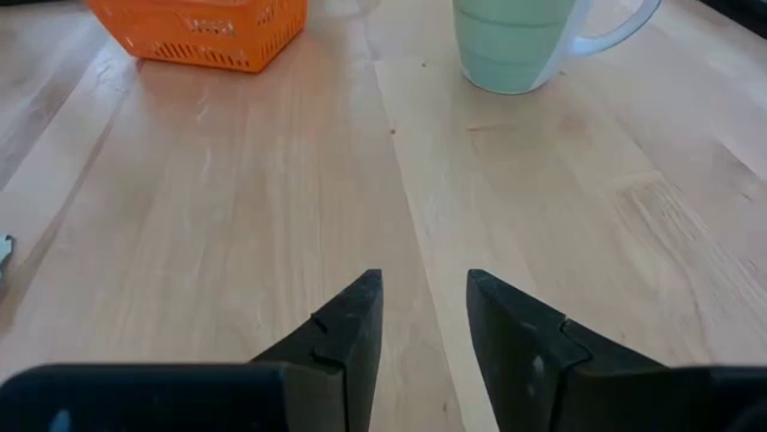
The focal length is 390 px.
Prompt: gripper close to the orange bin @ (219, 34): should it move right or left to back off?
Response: Right.

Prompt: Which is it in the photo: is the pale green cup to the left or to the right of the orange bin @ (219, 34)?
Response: Right.

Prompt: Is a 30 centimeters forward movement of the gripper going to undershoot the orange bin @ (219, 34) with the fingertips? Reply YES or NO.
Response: NO.

